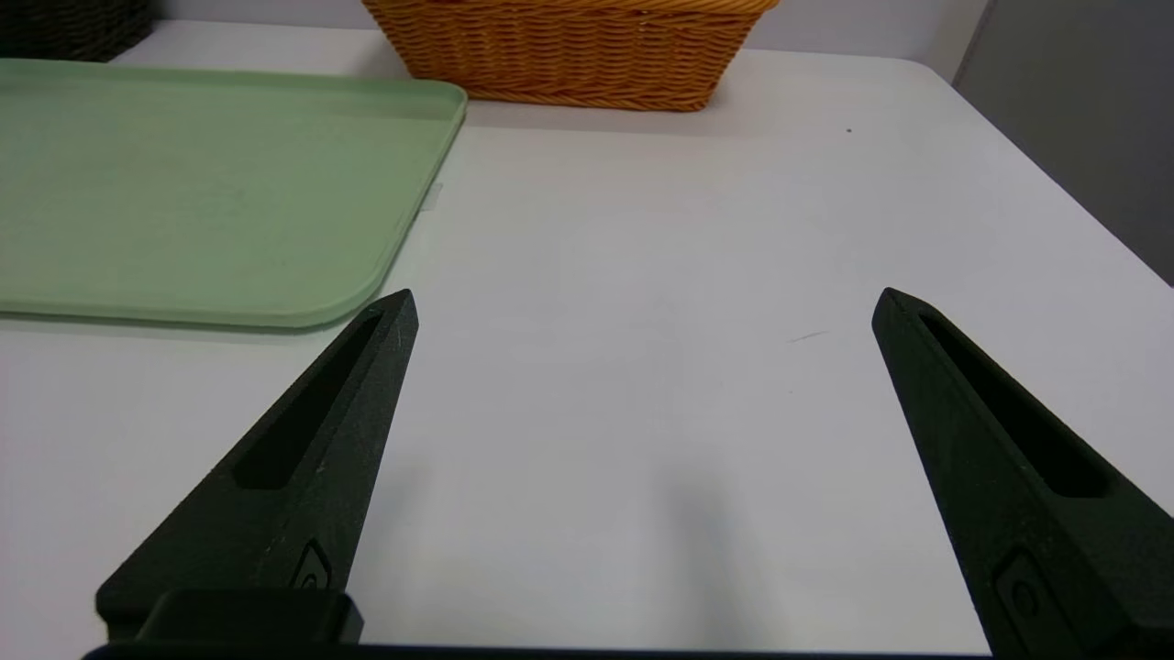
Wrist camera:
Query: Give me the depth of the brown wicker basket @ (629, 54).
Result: 404 millimetres
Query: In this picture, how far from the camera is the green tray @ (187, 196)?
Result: 328 millimetres
